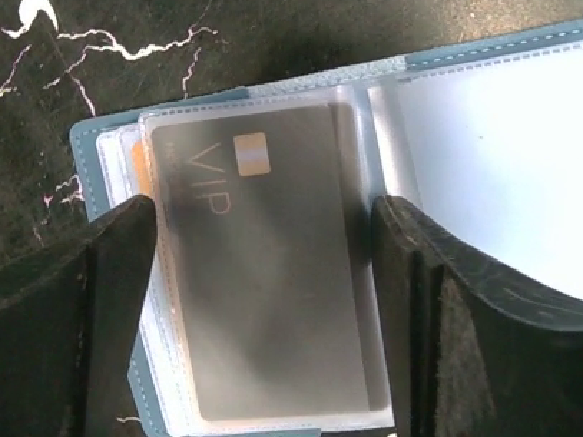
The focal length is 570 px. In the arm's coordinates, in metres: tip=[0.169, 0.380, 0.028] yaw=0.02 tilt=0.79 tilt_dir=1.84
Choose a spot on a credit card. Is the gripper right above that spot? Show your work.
Credit card: pixel (255, 199)
Spot straight below the gripper: (262, 204)
Offset right in the picture: about 0.000 m
Offset up in the picture: about 0.002 m
Picture right, in the arm's axes = (cos(yaw), sin(yaw)) = (cos(0.02), sin(0.02)) = (1.000, 0.020)
Picture up, in the arm's axes = (-sin(yaw), cos(yaw)) = (-0.020, 1.000)
Move = offset right * picture right + offset up * picture up = 0.000 * (1.000, 0.020) + 0.002 * (-0.020, 1.000) = (0.000, 0.002) m
Target = tip + move = (0.169, 0.380) + (0.000, 0.002) = (0.169, 0.382) m
Length of the move = sqrt(0.000^2 + 0.002^2) = 0.002 m
Lined up (within 0.02 m)? 0.002 < 0.02, so yes
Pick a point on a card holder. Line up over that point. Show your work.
Card holder: pixel (529, 139)
Spot straight below the gripper: (262, 204)
Offset right in the picture: about 0.067 m
Offset up in the picture: about 0.018 m
Picture right, in the arm's axes = (cos(yaw), sin(yaw)) = (cos(0.02), sin(0.02)) = (1.000, 0.020)
Picture up, in the arm's axes = (-sin(yaw), cos(yaw)) = (-0.020, 1.000)
Move = offset right * picture right + offset up * picture up = 0.067 * (1.000, 0.020) + 0.018 * (-0.020, 1.000) = (0.067, 0.019) m
Target = tip + move = (0.169, 0.380) + (0.067, 0.019) = (0.236, 0.399) m
Length of the move = sqrt(0.067^2 + 0.019^2) = 0.070 m
Lined up to begin with (within 0.02 m)? 0.070 >= 0.02, so no
